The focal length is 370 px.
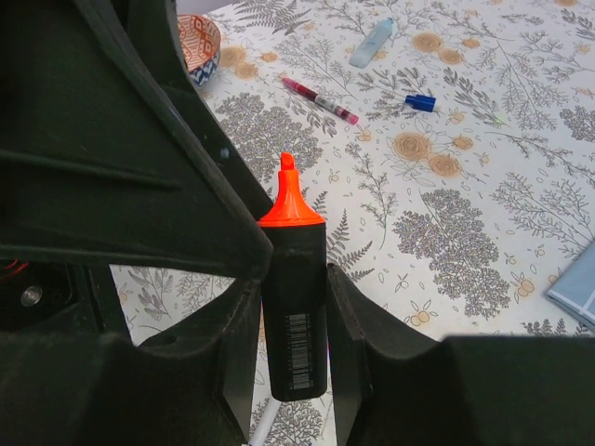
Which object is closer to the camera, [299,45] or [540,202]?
[540,202]

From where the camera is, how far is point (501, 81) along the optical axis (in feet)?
1.421

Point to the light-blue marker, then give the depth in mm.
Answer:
(372, 42), 462 mm

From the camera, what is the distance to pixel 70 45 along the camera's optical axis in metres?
0.085

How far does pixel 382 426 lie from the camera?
5.8 cm

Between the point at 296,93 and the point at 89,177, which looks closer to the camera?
the point at 89,177

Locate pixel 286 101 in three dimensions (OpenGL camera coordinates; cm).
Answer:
(-1.3, 15.3, -44.4)

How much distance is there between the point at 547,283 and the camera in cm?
31.2

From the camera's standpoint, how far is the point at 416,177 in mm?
376

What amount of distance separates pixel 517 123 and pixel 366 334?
1.366 ft

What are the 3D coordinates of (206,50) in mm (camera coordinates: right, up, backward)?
(-117, 227, -466)

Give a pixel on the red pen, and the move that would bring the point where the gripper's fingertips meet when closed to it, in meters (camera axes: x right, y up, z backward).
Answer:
(321,101), offset (0.029, 0.167, -0.281)

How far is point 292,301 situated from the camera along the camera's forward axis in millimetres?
140

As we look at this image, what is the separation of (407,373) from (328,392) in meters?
0.266

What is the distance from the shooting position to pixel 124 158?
9.3 centimetres

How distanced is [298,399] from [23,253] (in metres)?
0.111

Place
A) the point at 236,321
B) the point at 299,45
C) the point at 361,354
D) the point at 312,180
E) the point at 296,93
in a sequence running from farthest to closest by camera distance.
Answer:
the point at 299,45 → the point at 296,93 → the point at 312,180 → the point at 236,321 → the point at 361,354

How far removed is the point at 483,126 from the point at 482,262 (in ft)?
0.547

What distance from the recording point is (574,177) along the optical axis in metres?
0.361

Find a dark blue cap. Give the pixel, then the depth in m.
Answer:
(420, 103), 0.415 m

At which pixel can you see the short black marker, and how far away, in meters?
(295, 325), 0.142 meters
